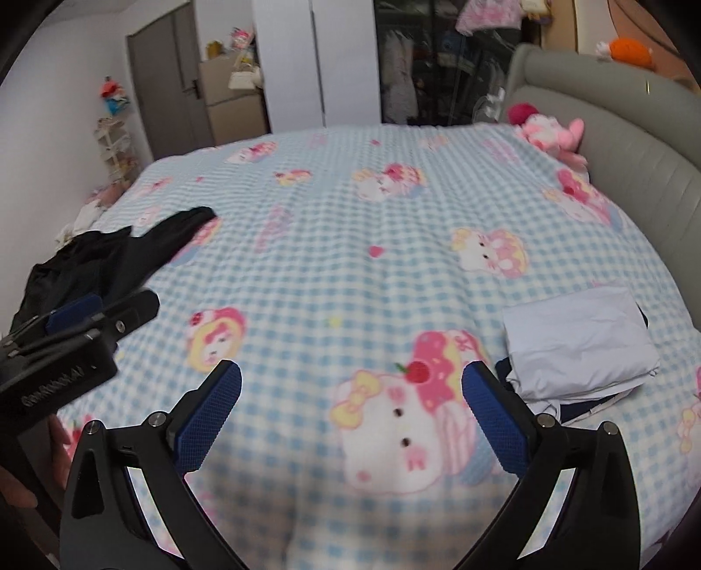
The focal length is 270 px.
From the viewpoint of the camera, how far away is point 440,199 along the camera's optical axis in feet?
1.842

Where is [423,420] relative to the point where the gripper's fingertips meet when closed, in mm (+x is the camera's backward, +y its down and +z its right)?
(-126, 108, 79)

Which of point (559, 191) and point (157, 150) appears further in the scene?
point (157, 150)

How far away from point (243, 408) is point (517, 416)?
0.308m

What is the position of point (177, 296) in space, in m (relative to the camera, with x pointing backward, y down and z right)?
(-0.455, 0.022, -0.337)

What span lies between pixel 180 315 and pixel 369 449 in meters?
0.385

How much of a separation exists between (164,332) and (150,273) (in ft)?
0.714

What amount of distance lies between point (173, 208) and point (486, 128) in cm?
103.8

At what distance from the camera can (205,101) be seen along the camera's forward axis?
1431mm

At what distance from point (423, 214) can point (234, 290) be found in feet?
1.329

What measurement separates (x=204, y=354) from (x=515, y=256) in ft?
1.708

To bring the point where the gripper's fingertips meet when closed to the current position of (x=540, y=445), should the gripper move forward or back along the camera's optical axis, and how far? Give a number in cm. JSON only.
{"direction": "back", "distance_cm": 7.8}

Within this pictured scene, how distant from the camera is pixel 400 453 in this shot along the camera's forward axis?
0.232 meters

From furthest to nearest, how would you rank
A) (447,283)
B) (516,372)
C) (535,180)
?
1. (535,180)
2. (447,283)
3. (516,372)

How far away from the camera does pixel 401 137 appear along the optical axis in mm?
882

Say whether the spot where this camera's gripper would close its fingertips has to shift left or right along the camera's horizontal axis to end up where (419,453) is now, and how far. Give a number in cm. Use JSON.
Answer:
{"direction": "right", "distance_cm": 7.1}

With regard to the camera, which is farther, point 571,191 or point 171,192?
point 171,192

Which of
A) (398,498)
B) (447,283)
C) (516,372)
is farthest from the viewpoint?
(447,283)

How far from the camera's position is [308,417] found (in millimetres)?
280

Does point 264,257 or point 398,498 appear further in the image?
point 264,257

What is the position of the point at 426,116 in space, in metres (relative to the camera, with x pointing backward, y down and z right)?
(-1.578, -1.188, 0.557)

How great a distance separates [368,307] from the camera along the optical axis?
39.1 cm

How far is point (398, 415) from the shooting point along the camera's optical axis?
0.266m

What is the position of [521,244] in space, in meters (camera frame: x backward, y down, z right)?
(-0.403, -0.073, 0.308)

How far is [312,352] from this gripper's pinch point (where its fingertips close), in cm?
22.6

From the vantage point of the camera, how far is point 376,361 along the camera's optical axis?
0.325 meters

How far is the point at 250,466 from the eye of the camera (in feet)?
0.778
